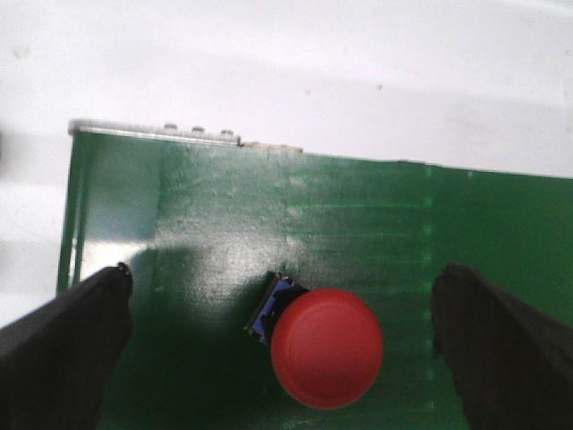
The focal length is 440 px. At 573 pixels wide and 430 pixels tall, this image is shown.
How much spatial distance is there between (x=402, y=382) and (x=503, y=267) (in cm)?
8.5

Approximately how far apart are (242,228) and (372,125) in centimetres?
14.6

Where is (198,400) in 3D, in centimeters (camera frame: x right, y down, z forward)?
(-4.0, 9.4, 20.1)

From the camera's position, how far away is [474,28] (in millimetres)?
345

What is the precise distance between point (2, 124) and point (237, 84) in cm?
14.4

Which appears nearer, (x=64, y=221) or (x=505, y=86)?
(x=64, y=221)

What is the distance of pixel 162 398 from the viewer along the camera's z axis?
7.81 inches

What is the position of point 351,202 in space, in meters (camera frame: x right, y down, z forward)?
(0.034, 0.004, 0.230)

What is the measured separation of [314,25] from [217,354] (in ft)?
0.754

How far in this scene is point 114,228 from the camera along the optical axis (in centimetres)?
20.3

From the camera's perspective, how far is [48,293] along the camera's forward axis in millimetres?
256

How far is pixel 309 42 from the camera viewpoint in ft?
1.026

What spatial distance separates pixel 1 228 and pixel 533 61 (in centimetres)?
39.3

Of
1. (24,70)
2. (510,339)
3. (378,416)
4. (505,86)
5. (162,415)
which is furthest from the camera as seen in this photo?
(505,86)

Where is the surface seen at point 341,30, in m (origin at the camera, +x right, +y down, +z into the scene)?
(0.039, -0.119, 0.320)

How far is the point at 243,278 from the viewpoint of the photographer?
0.700ft

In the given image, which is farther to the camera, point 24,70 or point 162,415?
point 24,70

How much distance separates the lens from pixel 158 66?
0.942 feet

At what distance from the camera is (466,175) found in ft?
0.805

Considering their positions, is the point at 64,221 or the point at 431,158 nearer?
the point at 64,221

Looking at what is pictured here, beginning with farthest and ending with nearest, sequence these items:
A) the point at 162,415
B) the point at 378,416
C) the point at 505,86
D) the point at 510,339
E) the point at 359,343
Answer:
the point at 505,86 > the point at 378,416 > the point at 162,415 > the point at 359,343 > the point at 510,339

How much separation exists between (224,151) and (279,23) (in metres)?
0.137

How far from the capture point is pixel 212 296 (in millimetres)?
209
